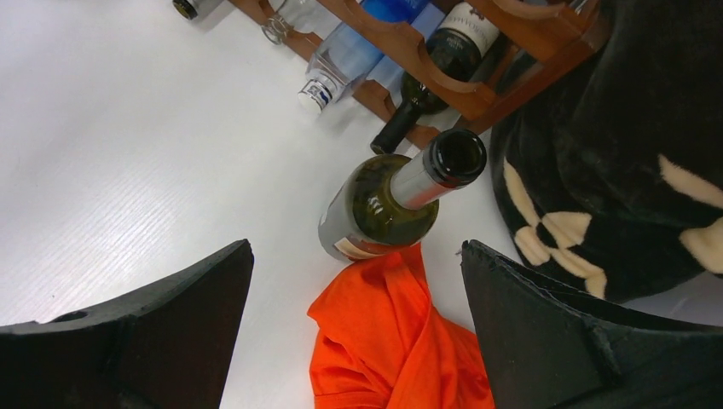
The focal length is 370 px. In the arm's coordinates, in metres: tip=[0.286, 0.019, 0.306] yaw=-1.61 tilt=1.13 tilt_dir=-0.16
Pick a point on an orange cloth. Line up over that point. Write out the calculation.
Orange cloth: pixel (395, 360)
Where the gripper would land: (297, 276)
Error right in the image: about 0.094 m
Error up in the image: about -0.084 m
Image right, in the arm's axes = (cos(yaw), sin(yaw)) = (cos(-1.61), sin(-1.61)) = (-0.039, -0.999)
Image up, in the arm's axes = (-sin(yaw), cos(yaw)) = (0.999, -0.039)
Move = error right * image right + error up * image up = 0.094 * (-0.039, -0.999) + (-0.084) * (0.999, -0.039) = (-0.088, -0.091) m
Goal = tip + move = (0.286, 0.019) + (-0.088, -0.091) = (0.198, -0.072) m
Length of the move = sqrt((-0.088)^2 + (-0.091)^2) = 0.127 m
Lined up before the move (within 0.02 m)? 0.127 >= 0.02, so no
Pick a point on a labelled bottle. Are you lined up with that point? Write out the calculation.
Labelled bottle: pixel (344, 59)
Where the gripper would land: (297, 276)
Error right in the image: about 0.035 m
Error up in the image: about 0.232 m
Image right, in the arm's axes = (cos(yaw), sin(yaw)) = (cos(-1.61), sin(-1.61)) = (-0.039, -0.999)
Image up, in the arm's axes = (-sin(yaw), cos(yaw)) = (0.999, -0.039)
Move = error right * image right + error up * image up = 0.035 * (-0.039, -0.999) + 0.232 * (0.999, -0.039) = (0.230, -0.044) m
Goal = tip + move = (0.286, 0.019) + (0.230, -0.044) = (0.516, -0.025) m
Length of the move = sqrt(0.230^2 + (-0.044)^2) = 0.234 m
Lined up (within 0.02 m)? 0.234 >= 0.02, so no
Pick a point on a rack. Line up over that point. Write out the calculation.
Rack: pixel (561, 36)
Where the gripper would land: (297, 276)
Error right in the image: about 0.159 m
Error up in the image: about 0.159 m
Image right, in the arm's axes = (cos(yaw), sin(yaw)) = (cos(-1.61), sin(-1.61)) = (-0.039, -0.999)
Image up, in the arm's axes = (-sin(yaw), cos(yaw)) = (0.999, -0.039)
Move = error right * image right + error up * image up = 0.159 * (-0.039, -0.999) + 0.159 * (0.999, -0.039) = (0.153, -0.165) m
Goal = tip + move = (0.286, 0.019) + (0.153, -0.165) = (0.439, -0.146) m
Length of the move = sqrt(0.153^2 + (-0.165)^2) = 0.225 m
Lined up before the move (within 0.02 m)? 0.225 >= 0.02, so no
